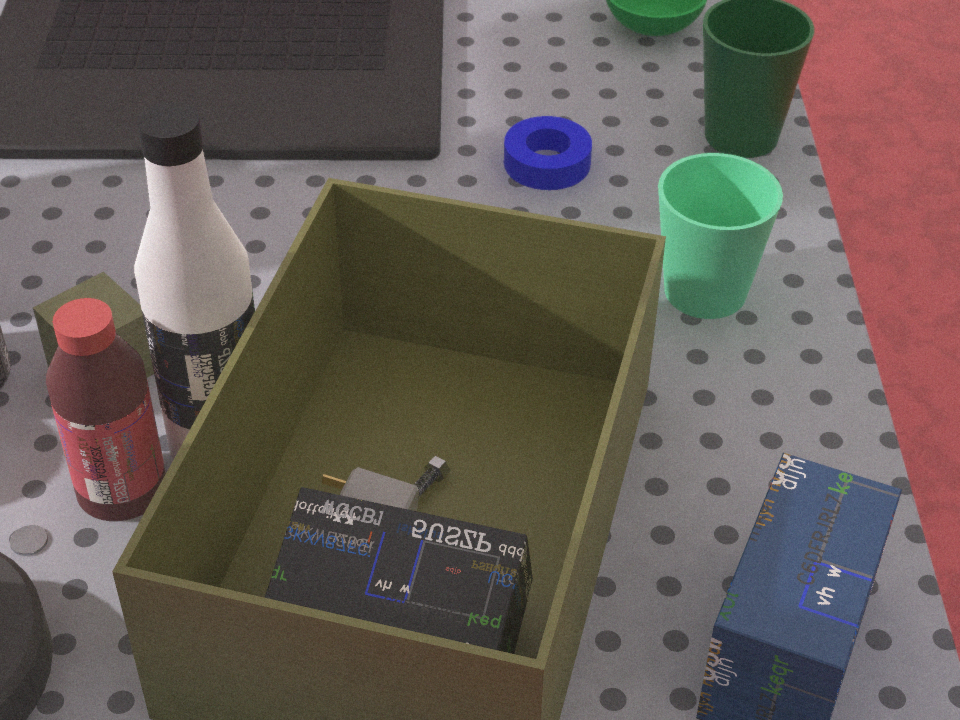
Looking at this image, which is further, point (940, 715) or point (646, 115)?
point (646, 115)

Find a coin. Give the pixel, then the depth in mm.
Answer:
(28, 540), 861 mm

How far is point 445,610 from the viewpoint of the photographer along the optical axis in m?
0.744

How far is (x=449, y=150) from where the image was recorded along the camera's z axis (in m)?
1.125

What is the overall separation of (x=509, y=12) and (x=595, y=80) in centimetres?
11.6

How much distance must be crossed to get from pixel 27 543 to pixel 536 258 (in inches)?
12.95

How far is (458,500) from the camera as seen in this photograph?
2.898 ft

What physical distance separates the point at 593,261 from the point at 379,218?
0.129 metres

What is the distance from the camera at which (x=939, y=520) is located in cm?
166.8

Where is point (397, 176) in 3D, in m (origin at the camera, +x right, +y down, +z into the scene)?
(-0.059, -0.131, 1.103)

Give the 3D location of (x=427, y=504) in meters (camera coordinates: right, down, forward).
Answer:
(-0.030, 0.082, 0.881)

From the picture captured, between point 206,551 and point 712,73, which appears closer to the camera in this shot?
point 206,551

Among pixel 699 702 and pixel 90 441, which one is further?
pixel 90 441

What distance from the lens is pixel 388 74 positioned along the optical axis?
1.173m

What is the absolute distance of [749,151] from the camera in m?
1.116

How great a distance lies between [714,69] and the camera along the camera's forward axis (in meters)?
1.078

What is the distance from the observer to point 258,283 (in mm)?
1020

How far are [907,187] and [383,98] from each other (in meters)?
1.136
